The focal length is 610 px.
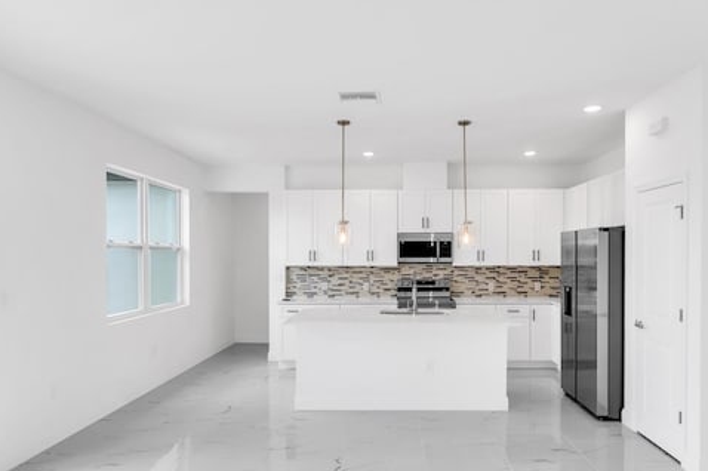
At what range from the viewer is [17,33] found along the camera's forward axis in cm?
352

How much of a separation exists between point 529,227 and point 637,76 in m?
3.90

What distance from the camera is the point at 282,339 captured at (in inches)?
315

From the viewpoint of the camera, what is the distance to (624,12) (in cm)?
303

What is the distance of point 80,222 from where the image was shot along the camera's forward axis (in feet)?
16.9

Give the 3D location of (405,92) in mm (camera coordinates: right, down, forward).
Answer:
(384, -1058, 4596)

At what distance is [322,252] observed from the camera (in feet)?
26.6

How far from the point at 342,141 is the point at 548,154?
8.50ft

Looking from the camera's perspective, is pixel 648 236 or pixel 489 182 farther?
pixel 489 182

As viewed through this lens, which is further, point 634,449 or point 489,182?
point 489,182

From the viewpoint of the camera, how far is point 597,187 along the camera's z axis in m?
6.27

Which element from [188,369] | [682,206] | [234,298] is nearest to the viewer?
[682,206]

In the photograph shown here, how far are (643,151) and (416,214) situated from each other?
3.65 meters

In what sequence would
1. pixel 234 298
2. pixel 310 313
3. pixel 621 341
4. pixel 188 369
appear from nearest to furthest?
pixel 621 341 → pixel 310 313 → pixel 188 369 → pixel 234 298

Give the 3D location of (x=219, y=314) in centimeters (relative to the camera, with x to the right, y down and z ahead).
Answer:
(-195, 117, 908)

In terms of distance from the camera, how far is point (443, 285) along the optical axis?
8170mm

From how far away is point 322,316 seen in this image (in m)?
5.80

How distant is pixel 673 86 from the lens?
417cm

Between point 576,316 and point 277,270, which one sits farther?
point 277,270

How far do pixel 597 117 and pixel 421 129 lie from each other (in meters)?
1.61

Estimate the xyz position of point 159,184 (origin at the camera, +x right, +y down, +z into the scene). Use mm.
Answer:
(-2167, -563, 7066)

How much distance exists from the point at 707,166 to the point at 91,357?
4914mm

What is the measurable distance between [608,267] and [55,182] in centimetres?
442
